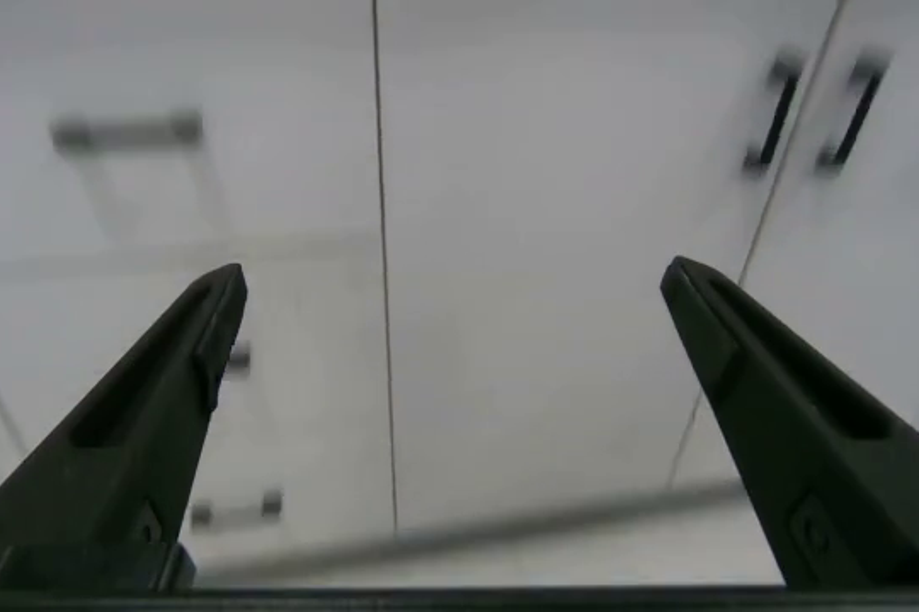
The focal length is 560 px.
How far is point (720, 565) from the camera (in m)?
0.794
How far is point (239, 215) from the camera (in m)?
0.464
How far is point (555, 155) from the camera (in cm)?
48.8
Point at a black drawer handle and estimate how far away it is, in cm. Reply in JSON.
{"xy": [82, 136], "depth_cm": 41.4}
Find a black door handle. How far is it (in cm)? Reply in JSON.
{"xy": [785, 73], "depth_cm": 48.0}
